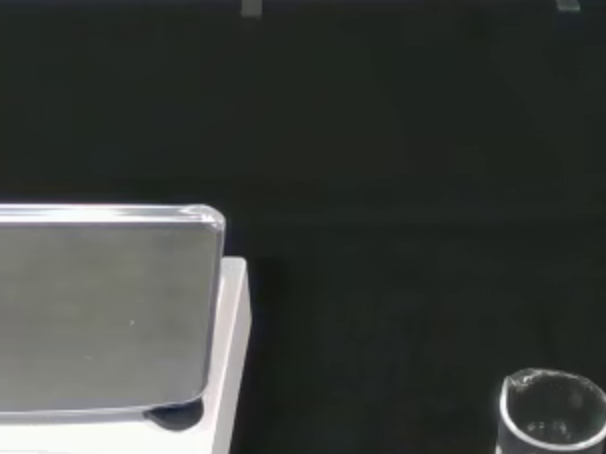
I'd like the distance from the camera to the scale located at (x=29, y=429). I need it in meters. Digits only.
0.589
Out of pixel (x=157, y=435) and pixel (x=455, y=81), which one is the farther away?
pixel (x=455, y=81)
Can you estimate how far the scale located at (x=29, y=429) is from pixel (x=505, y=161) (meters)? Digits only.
0.410
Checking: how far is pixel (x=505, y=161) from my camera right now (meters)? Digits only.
0.859
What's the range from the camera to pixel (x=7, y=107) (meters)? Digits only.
0.925
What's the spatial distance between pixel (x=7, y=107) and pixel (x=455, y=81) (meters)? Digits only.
0.339
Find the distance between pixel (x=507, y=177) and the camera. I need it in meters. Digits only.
0.844
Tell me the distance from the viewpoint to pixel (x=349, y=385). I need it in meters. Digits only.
0.691
